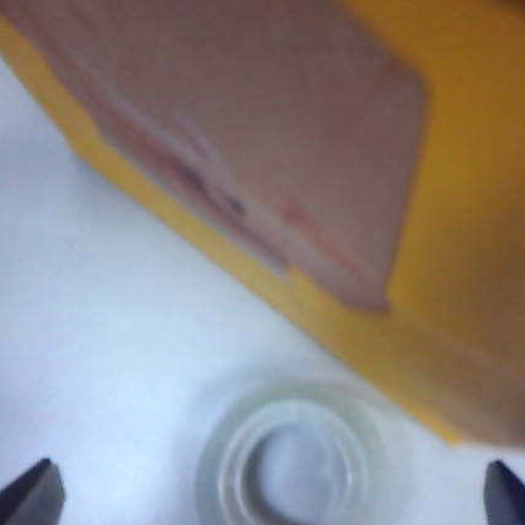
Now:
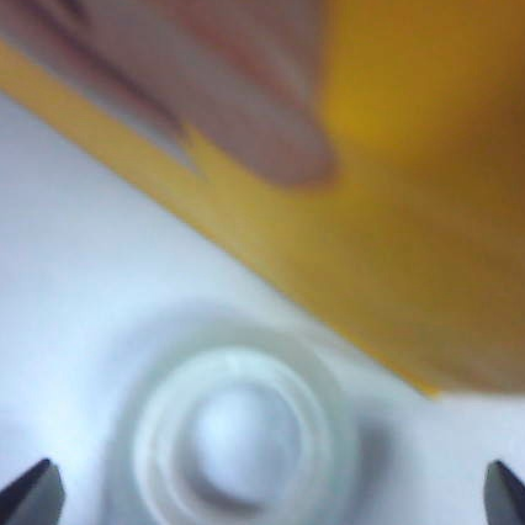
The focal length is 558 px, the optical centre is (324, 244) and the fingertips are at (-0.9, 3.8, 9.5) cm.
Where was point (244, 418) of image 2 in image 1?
[298, 454]
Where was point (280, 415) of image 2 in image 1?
[328, 454]
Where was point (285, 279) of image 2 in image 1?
[340, 347]
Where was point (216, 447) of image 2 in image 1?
[274, 476]
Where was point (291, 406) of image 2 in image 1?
[338, 447]
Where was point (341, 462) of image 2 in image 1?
[376, 493]
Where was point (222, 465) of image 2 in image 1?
[278, 491]
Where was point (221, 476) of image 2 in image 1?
[277, 499]
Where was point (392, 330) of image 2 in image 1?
[422, 393]
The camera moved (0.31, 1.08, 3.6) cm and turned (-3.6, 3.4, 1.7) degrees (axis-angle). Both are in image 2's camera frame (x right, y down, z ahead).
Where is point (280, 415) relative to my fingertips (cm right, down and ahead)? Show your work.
Match in image 1: (328, 454)
Lens distortion: small
Corrected for the turn = (328, 454) rotated by (3.6, -3.4, -1.7) degrees = (301, 415)
Shift in x = 301 − 280 = 21 px
Pixels from centre = 301 − 324 = -23 px
Depth = (focal length × move right − pixels from centre × move ahead) ÷ shift = (558 × 0.31 − (-23) × 3.6) ÷ 21 = (172.98 − (-82.8)) ÷ 21 = 255.78 ÷ 21 = 12.2 cm
Right of the camera = (x − centre x) × depth ÷ focal length = (280 − 324) × 12.2 ÷ 558 = -1.0 cm
Down from the camera = (y − centre y) × depth ÷ focal length = (415 − 244) × 12.2 ÷ 558 = 3.7 cm
Offset = (right, down, depth) − fingertips = (-1.0, 3.7, 12.2) − (-0.9, 3.8, 9.5) = (-0.1, -0.1, 2.7) cm
Is that point where the fingertips would close? no
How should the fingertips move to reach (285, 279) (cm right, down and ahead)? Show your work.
Match in image 1: (340, 347)
Lens distortion: small
Corrected for the turn = (340, 347) rotated by (3.6, -3.4, -1.7) degrees = (309, 311)
Shift in y = 311 − 279 = 32 px
Pixels from centre = 311 − 244 = 67 px
Depth = (focal length × move down − pixels from centre × move ahead) ÷ shift = (558 × 1.08 − 67 × 3.6) ÷ 32 = (602.64 − 241.2) ÷ 32 = 361.44 ÷ 32 = 11.3 cm
Right of the camera = (x − centre x) × depth ÷ focal length = (285 − 324) × 11.3 ÷ 558 = -0.8 cm
Down from the camera = (y − centre y) × depth ÷ focal length = (279 − 244) × 11.3 ÷ 558 = 0.7 cm
Offset = (right, down, depth) − fingertips = (-0.8, 0.7, 11.3) − (-0.9, 3.8, 9.5) = (0.1, -3.1, 1.8) cm
Is that point where the fingertips would close? no
